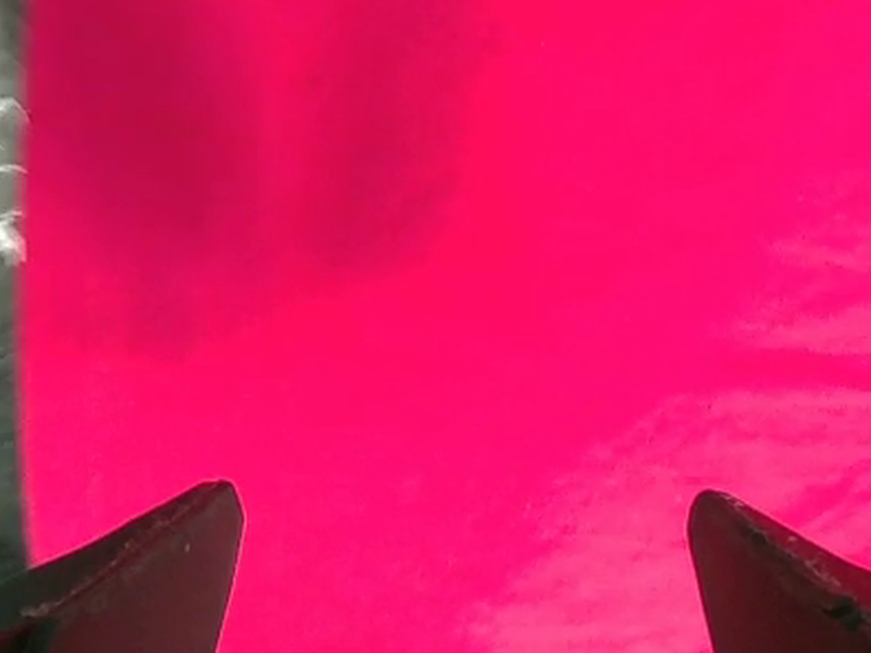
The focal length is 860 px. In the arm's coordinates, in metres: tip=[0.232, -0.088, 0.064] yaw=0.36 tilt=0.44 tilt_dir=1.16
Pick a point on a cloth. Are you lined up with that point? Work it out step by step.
Cloth: pixel (487, 209)
Spot straight below the gripper: (391, 365)
Gap right in the picture ≈ 0.022 m
Gap up in the picture ≈ 0.035 m
Picture right, in the arm's axes = (cos(yaw), sin(yaw)) = (cos(0.36), sin(0.36)) = (0.936, 0.352)
Picture up, in the arm's axes = (-sin(yaw), cos(yaw)) = (-0.352, 0.936)
Move = gap right * picture right + gap up * picture up = 0.022 * (0.936, 0.352) + 0.035 * (-0.352, 0.936) = (0.008, 0.041) m
Goal = tip + move = (0.232, -0.088) + (0.008, 0.041) = (0.240, -0.047) m
Length of the move = sqrt(0.008^2 + 0.041^2) = 0.042 m
Lined up (within 0.02 m)? 0.042 >= 0.02, so no
